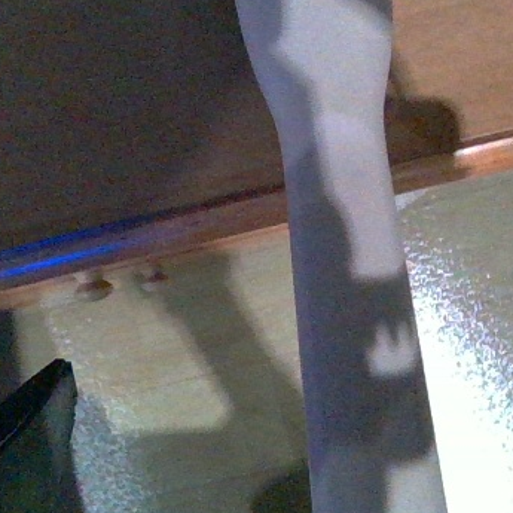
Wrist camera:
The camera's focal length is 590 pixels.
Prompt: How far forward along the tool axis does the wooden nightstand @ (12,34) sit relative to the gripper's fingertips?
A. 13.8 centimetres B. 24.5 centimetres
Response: A

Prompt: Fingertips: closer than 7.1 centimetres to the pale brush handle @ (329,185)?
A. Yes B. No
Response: A

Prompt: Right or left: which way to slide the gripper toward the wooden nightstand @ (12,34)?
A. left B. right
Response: A

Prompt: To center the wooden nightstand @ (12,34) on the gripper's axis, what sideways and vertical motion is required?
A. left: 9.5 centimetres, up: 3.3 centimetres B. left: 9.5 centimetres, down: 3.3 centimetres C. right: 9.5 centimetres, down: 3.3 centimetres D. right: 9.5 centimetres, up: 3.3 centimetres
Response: A

